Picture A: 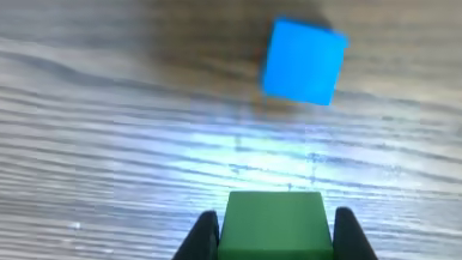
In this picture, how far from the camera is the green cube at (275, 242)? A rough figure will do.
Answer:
The depth of the green cube at (275, 242) is 9 centimetres.
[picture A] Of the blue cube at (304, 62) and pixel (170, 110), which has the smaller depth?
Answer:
Checking the blue cube at (304, 62) against pixel (170, 110), the one with less depth is the blue cube at (304, 62).
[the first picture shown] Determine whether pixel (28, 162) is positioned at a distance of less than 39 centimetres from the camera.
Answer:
yes
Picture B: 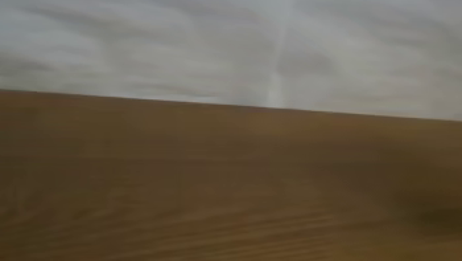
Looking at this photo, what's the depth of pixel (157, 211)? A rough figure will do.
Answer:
In camera coordinates, pixel (157, 211) has a depth of 41 centimetres.
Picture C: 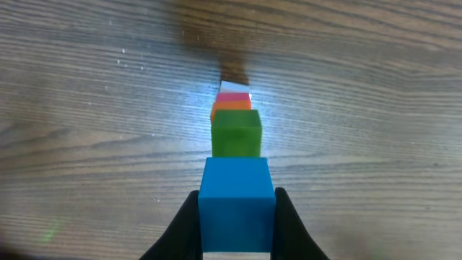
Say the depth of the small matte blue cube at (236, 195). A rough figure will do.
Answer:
Along the camera's viewing axis, the small matte blue cube at (236, 195) is 8 centimetres out.
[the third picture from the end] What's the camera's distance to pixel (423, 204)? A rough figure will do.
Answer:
In camera coordinates, pixel (423, 204) has a depth of 18 centimetres.
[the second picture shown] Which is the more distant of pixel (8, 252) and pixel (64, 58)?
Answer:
Of pixel (8, 252) and pixel (64, 58), the one farther from the camera is pixel (64, 58).
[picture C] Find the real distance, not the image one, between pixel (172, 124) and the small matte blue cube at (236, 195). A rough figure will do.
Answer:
From pixel (172, 124) to the small matte blue cube at (236, 195) it is 16 centimetres.
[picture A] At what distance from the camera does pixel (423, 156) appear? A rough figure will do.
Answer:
Pixel (423, 156) has a depth from the camera of 17 centimetres.
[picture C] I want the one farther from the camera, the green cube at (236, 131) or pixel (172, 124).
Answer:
When the green cube at (236, 131) and pixel (172, 124) are compared by camera distance, the farther is pixel (172, 124).
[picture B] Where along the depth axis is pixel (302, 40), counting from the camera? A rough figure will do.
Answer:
Pixel (302, 40) has a depth from the camera of 64 centimetres.
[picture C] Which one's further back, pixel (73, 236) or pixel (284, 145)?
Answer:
As for pixel (73, 236) and pixel (284, 145), the farther away is pixel (73, 236).
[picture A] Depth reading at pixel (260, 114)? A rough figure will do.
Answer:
Relative to the camera, pixel (260, 114) sits at a depth of 17 centimetres.
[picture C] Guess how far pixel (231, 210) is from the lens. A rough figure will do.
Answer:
Seen from the camera, pixel (231, 210) lies at a depth of 8 centimetres.
